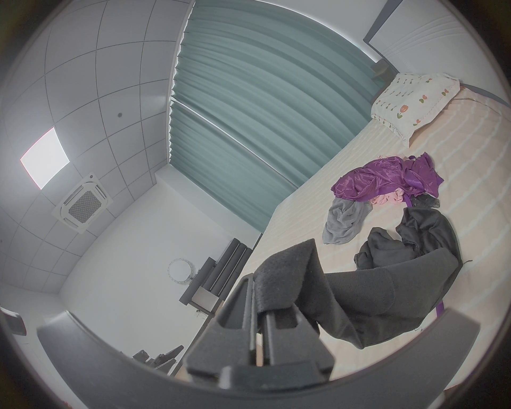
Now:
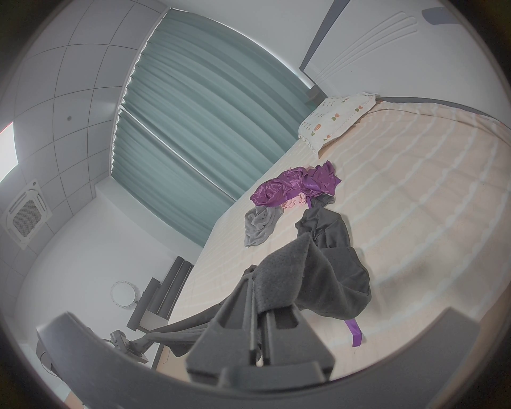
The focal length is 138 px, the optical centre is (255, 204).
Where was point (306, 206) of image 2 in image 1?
[404, 205]
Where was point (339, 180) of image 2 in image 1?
[441, 180]
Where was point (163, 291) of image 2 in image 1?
[218, 271]
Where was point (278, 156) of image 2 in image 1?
[347, 138]
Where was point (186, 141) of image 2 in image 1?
[245, 126]
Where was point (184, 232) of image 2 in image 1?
[242, 215]
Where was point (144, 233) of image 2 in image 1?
[203, 216]
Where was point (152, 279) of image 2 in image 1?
[209, 258]
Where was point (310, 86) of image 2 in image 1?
[376, 60]
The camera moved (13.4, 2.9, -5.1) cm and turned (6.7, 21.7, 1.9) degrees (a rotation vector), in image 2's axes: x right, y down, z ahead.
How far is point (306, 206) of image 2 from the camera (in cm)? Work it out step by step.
Same point in image 1: (404, 205)
Lens distortion: too large to triangulate
Estimated depth ~ 50.3 cm
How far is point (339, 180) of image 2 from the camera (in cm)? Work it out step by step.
Same point in image 1: (441, 180)
Lens distortion: too large to triangulate
Estimated depth ~ 42.4 cm
